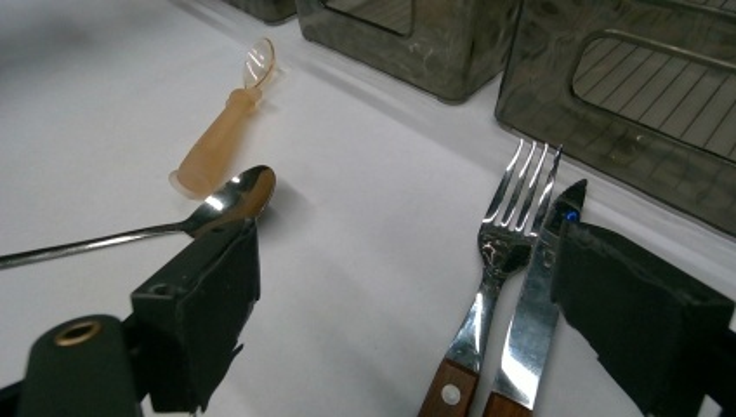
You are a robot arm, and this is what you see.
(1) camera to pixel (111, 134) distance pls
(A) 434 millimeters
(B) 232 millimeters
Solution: (B)
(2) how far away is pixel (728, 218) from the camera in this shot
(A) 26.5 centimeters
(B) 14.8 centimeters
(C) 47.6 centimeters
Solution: (B)
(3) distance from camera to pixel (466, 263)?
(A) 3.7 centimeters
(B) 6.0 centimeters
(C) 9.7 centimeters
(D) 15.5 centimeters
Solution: (D)
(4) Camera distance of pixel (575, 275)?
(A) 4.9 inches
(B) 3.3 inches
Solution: (B)
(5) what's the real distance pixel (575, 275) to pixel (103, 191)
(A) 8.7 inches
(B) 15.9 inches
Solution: (A)
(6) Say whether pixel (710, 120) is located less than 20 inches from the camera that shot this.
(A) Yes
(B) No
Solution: (A)
